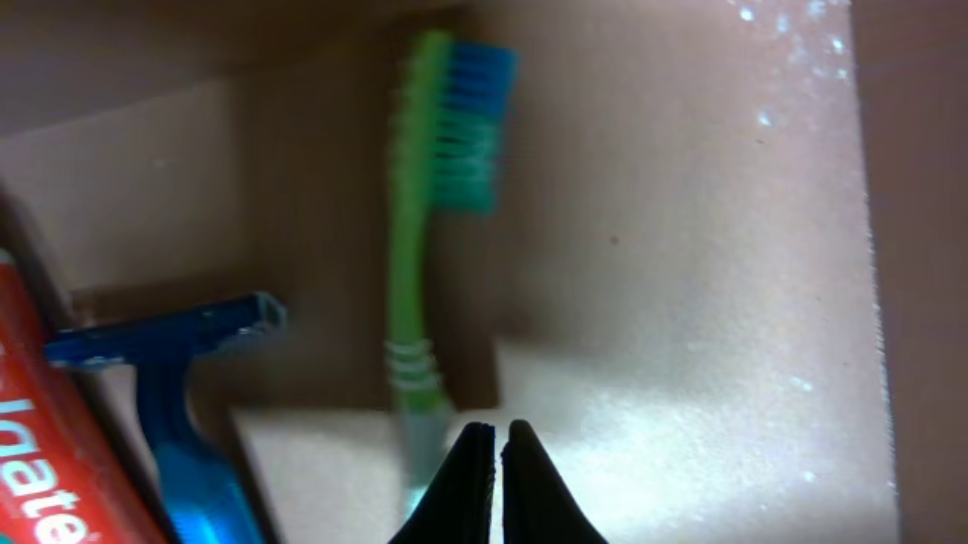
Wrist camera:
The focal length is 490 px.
In the approach direction, what's the distance between the fingertips and the toothbrush at <459, 76>? Roughly is fine.

1 in

Identify whether the Colgate toothpaste tube at <71, 503> is left or right of the gripper in the image.

left

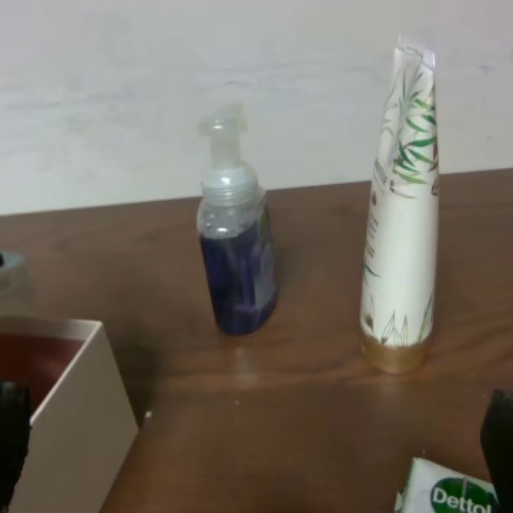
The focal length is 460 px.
In the approach direction, what's the distance between the fingertips and the white lotion tube at <402, 230>? Roughly is fine.

7 in

Identify whether the small green-and-white Dettol packet at <443, 490> is left or right of the gripper in the image.

right

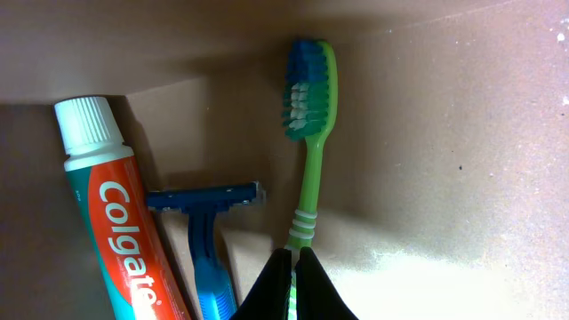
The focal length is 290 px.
In the approach direction, what's the distance between the fingertips and the toothbrush at <311, 90>? Roughly is fine.

1 in

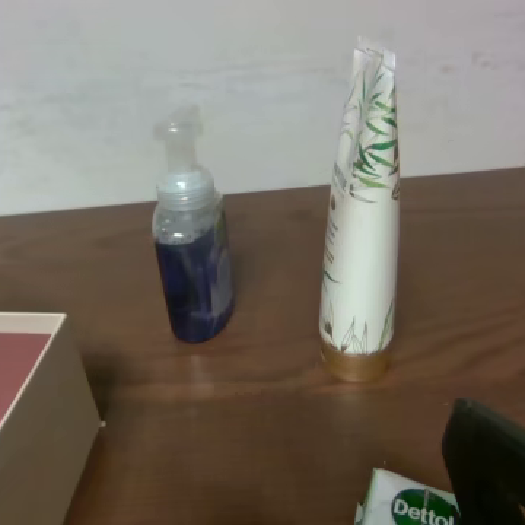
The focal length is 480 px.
In the approach direction, what's the distance between the fingertips and the small green-and-white Dettol packet at <404, 502>? Roughly is fine.

3 in

